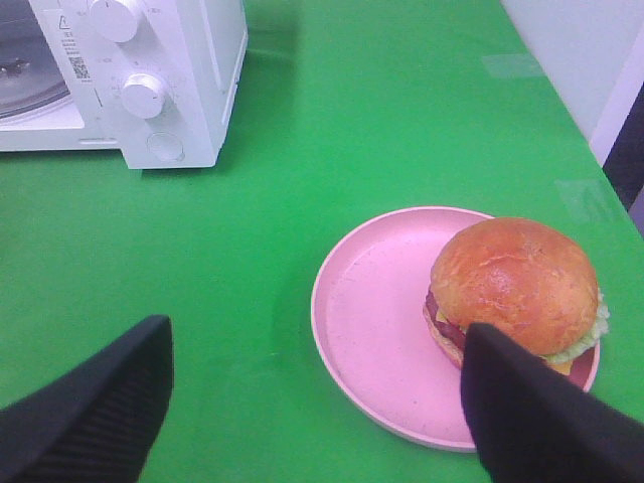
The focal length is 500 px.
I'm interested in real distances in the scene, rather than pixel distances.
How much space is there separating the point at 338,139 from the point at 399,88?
12.4 cm

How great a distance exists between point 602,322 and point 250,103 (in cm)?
44.8

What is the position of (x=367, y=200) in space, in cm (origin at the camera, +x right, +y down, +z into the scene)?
(4.4, -2.2, 49.1)

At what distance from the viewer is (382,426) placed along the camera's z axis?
329mm

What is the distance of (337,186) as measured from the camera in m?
0.508

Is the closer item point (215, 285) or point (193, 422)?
point (193, 422)

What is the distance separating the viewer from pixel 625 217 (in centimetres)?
46.1

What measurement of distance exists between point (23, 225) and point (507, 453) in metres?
0.513

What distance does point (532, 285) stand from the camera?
286mm

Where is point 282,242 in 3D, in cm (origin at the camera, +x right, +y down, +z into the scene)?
(-3.7, 1.7, 46.1)

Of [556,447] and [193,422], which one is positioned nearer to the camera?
[556,447]

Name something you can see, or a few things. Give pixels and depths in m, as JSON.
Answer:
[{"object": "burger", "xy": [515, 286], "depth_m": 0.288}, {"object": "pink plate", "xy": [377, 321], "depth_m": 0.393}]

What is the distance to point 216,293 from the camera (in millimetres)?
425

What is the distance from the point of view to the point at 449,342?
0.339m

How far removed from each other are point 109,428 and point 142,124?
0.436m

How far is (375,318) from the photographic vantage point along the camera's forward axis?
39.5cm

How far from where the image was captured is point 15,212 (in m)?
0.506

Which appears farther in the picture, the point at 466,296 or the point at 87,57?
the point at 87,57
